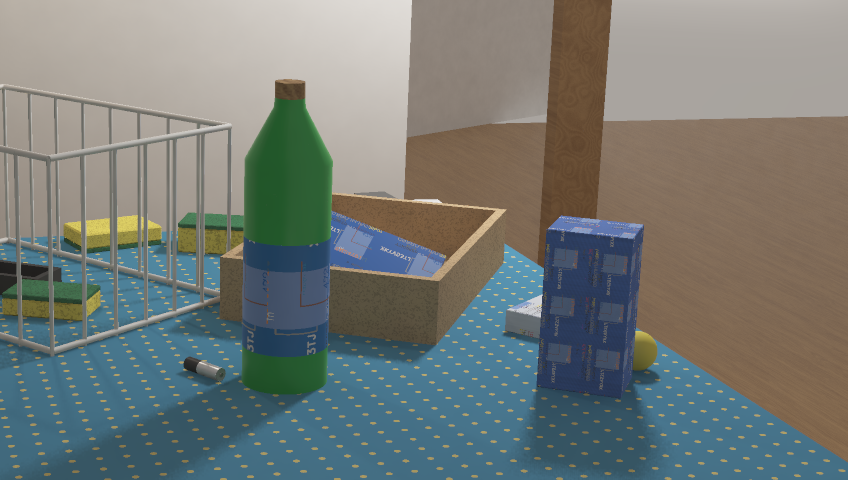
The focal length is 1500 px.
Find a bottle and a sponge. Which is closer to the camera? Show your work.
Bottle: pixel (286, 250), depth ≈ 147.1 cm
Sponge: pixel (40, 300), depth ≈ 171.0 cm
Comparison: 147.1 < 171.0
Closer to the camera: bottle
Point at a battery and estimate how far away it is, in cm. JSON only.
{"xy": [204, 368], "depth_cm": 154.2}
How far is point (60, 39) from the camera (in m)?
2.322
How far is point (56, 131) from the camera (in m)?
1.935
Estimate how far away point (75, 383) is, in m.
1.514
